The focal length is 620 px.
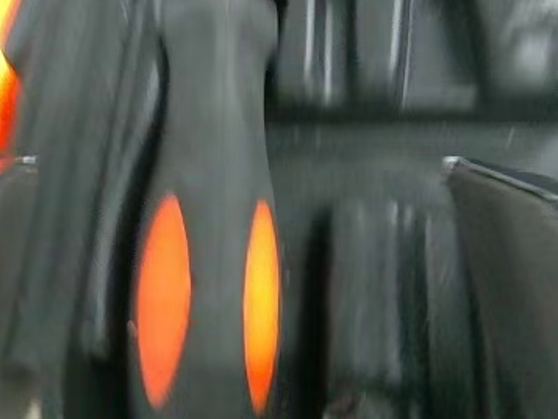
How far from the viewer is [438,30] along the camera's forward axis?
0.126m

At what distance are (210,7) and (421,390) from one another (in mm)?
77

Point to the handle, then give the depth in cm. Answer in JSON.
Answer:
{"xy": [205, 318], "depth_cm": 9.6}

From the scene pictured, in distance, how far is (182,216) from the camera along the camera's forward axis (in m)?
0.102

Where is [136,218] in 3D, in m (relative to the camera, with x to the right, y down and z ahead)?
(-0.026, 0.002, 0.110)

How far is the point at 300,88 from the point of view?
0.402 ft

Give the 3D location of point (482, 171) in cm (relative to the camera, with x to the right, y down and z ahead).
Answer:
(3.0, -0.6, 9.7)

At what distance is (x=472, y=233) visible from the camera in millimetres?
101

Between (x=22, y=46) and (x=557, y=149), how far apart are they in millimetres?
108

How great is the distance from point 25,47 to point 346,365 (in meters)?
0.087

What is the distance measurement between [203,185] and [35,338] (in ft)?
0.122

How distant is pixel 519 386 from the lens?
8.8cm

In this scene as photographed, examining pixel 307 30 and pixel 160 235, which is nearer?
pixel 160 235

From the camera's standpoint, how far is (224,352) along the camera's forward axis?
0.095 metres

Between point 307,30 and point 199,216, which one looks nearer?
point 199,216

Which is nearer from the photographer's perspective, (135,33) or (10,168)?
(10,168)

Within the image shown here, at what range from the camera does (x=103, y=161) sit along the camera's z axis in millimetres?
108

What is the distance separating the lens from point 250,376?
9.6 centimetres
